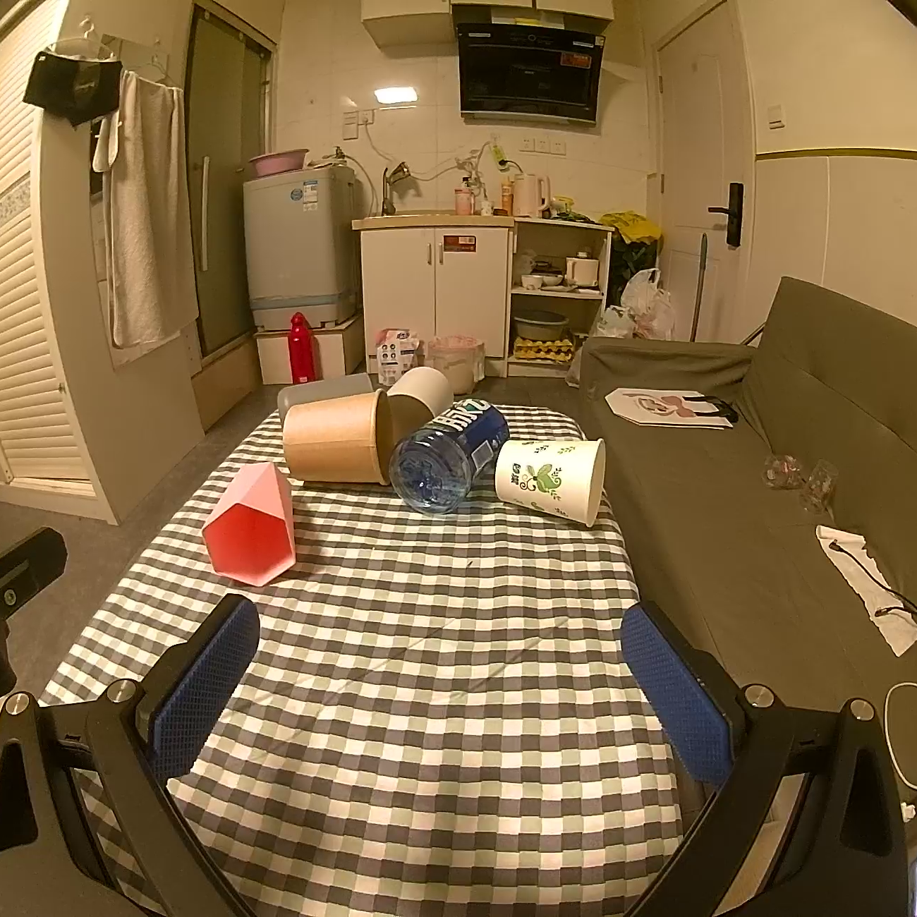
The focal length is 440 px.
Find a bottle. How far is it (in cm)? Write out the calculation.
Pixel: (436, 466)
Opposite edges: (428, 423), (472, 485)
Apparent span = √((472 − 428)² + (485 − 423)²) = 76 px
Physical span ≈ 6.1 cm
Depth = focal length × physical span / apparent span = 440 × 6.1 / 76 = 35.3 cm
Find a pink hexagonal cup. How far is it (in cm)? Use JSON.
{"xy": [248, 530], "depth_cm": 27.3}
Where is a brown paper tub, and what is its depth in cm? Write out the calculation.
Pixel: (338, 441)
Opposite edges: (338, 398), (338, 482)
Apparent span = 482 − 398 = 84 px
Physical span ≈ 7.4 cm
Depth = focal length × physical span / apparent span = 440 × 7.4 / 84 = 38.8 cm
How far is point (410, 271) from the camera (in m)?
1.897
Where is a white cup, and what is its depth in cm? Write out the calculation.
Pixel: (549, 475)
Opposite edges: (550, 440), (550, 513)
Apparent span = 513 − 440 = 73 px
Physical span ≈ 5.8 cm
Depth = focal length × physical span / apparent span = 440 × 5.8 / 73 = 35.0 cm
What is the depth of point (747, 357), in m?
1.035
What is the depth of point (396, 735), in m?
0.197
